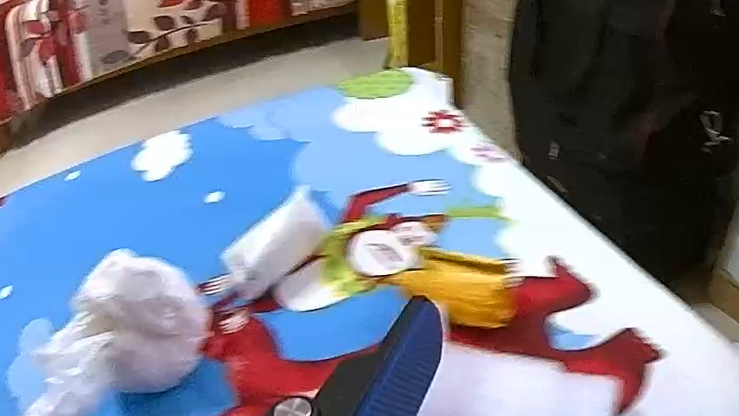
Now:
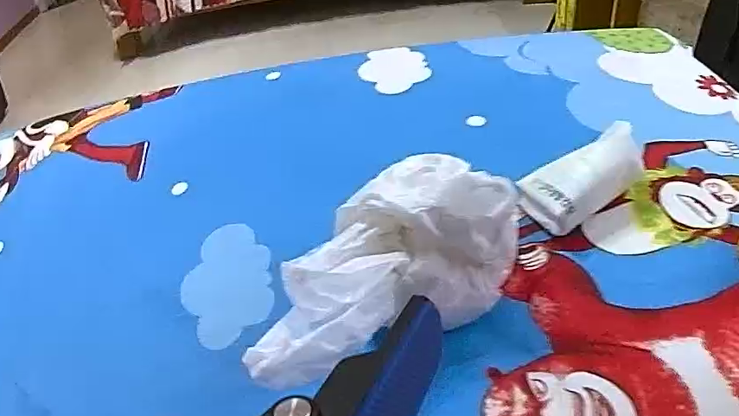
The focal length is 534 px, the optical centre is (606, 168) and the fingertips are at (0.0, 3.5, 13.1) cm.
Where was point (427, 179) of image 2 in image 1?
[112, 272]
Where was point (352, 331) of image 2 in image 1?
[79, 397]
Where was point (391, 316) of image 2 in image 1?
[110, 383]
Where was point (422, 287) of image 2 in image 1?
[127, 358]
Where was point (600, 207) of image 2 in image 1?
[290, 268]
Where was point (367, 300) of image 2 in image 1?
[87, 373]
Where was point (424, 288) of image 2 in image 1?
[128, 358]
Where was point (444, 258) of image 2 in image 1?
[140, 333]
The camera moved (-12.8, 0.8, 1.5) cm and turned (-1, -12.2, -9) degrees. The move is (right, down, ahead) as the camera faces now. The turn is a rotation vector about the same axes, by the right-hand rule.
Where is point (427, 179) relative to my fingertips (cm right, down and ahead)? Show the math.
Same point in image 1: (112, 272)
Lens distortion: too large to triangulate
Estimated depth: about 19.7 cm
Right of the camera: about -6.9 cm
Down from the camera: about 0.4 cm
Offset = (right, down, depth) - fingertips = (-6.9, 0.4, 19.7) - (0.0, 3.5, 13.1) = (-6.9, -3.1, 6.6) cm
Would closing now pinch that exact spot? no
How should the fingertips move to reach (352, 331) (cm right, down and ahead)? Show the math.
Same point in image 1: (79, 397)
Lens distortion: too large to triangulate
Estimated depth: about 16.6 cm
Right of the camera: about -8.9 cm
Down from the camera: about 5.7 cm
Offset = (right, down, depth) - fingertips = (-8.9, 5.7, 16.6) - (0.0, 3.5, 13.1) = (-8.9, 2.2, 3.5) cm
Would closing now pinch that exact spot? no
